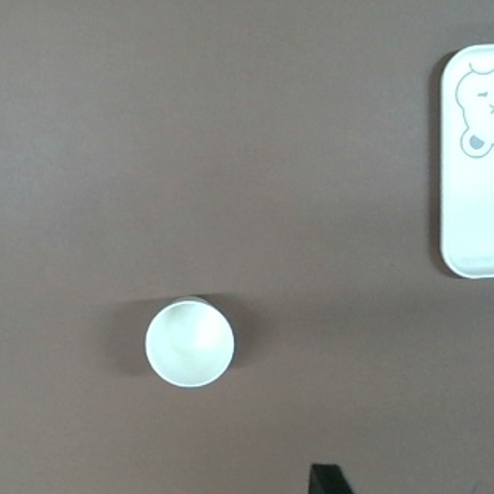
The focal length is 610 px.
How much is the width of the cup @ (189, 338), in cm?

7.9 centimetres

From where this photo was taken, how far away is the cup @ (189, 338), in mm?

563 millimetres

